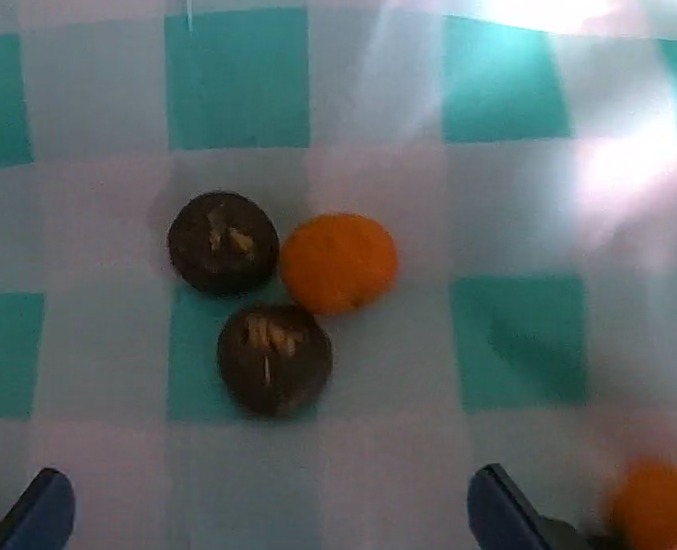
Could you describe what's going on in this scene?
Two dark brown round objects with lighter markings sit beside an orange round one on a checked cloth. Another orange object is partly visible and blurry at the lower right corner. The tips of a gripper show along the bottom edge.
How far from the camera would you say point x=146, y=81 is in centimeters? No need to be exact. Reply in plain English.
Measured from the camera, point x=146, y=81 is 17 centimeters away.
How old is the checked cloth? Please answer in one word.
Unknown
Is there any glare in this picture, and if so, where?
Yes, there is bright glare toward the upper right.
